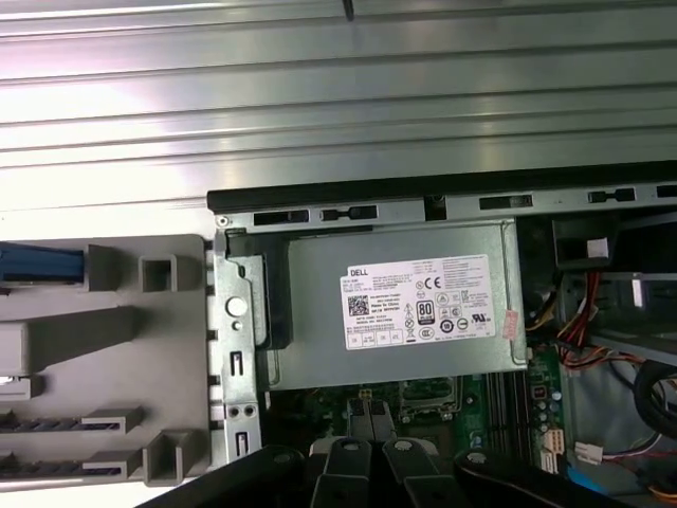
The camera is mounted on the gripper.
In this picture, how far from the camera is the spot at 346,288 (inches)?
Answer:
approximately 8.4 in
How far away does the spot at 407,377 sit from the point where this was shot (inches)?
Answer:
approximately 8.4 in
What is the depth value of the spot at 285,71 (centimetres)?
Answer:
approximately 37.8 cm
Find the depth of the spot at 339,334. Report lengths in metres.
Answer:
approximately 0.214 m
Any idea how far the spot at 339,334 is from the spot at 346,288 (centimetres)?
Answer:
approximately 2.4 cm
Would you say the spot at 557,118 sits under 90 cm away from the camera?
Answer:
yes
